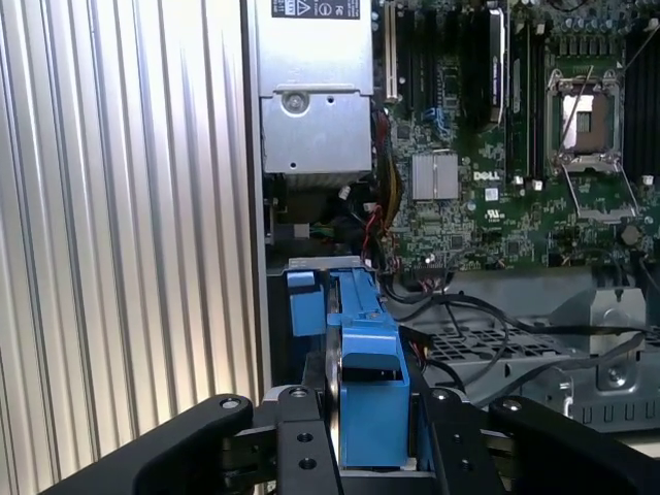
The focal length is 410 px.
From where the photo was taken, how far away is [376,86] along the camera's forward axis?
372 mm

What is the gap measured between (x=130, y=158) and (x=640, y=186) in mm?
503

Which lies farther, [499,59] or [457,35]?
[457,35]

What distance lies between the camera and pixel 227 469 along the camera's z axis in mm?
104

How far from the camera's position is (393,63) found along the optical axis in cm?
36.9

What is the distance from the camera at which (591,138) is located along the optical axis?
40.1 cm

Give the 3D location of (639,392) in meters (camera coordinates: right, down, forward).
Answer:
(0.261, 0.119, 0.341)

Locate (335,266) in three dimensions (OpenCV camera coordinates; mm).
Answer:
(3, 9, 250)

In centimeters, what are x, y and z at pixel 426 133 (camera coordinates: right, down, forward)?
(9.1, -11.3, 38.6)

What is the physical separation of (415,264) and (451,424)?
0.989ft

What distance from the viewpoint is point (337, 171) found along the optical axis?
0.238 m

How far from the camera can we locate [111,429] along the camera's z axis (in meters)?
0.404

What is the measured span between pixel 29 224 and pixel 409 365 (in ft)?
1.310

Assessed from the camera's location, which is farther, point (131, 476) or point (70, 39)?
point (70, 39)

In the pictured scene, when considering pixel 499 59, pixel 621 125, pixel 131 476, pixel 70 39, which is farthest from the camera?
pixel 621 125

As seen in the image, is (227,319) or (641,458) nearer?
(641,458)

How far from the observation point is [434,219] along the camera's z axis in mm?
394

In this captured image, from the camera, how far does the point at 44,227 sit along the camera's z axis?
0.383 metres

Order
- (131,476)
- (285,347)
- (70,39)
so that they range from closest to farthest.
(131,476), (285,347), (70,39)

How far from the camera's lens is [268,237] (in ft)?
0.845

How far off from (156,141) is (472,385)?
0.357 meters

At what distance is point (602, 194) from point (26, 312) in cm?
58.1

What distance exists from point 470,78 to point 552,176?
12.9 cm
